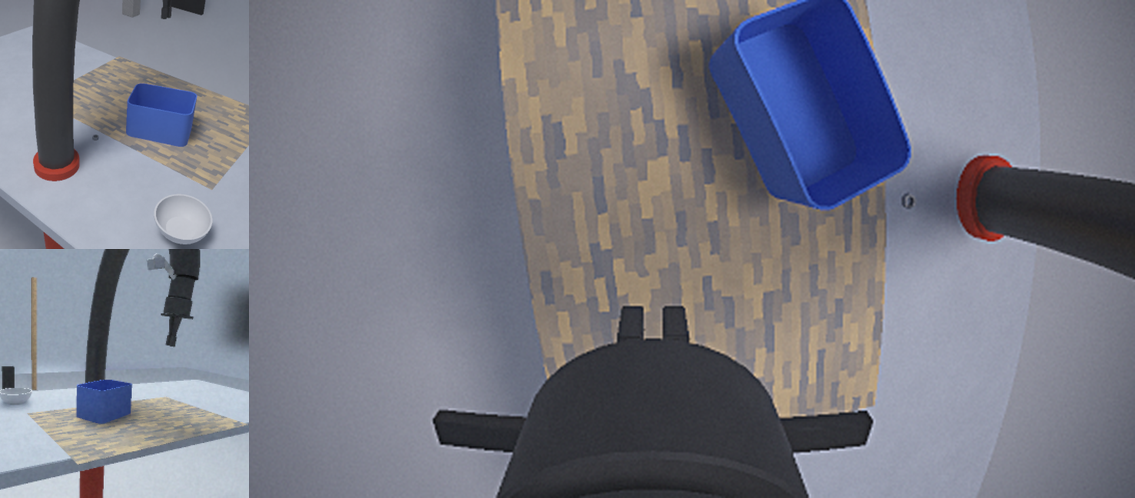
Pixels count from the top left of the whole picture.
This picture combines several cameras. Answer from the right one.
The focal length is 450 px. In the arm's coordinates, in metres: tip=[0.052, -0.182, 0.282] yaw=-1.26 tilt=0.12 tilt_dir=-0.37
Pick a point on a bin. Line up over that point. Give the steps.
Bin: at (811, 101)
Spot straight below the gripper: (635, 237)
Error right in the picture ≈ 0.150 m
Error up in the picture ≈ 0.117 m
Picture right, in the arm's axes = (cos(yaw), sin(yaw)) = (cos(-1.26), sin(-1.26)) = (0.306, -0.952)
Picture up, in the arm's axes = (-sin(yaw), cos(yaw)) = (0.952, 0.306)
Move = error right × picture right + error up × picture up = 0.150 × (0.306, -0.952) + 0.117 × (0.952, 0.306) = (0.157, -0.107) m
Goal = tip + move = (0.052, -0.182) + (0.157, -0.107) = (0.209, -0.289) m
Length of the move = √(0.157² + (-0.107)²) = 0.190 m
Lined up before moving (within 0.02 m)? 0.190 ≥ 0.02, so no
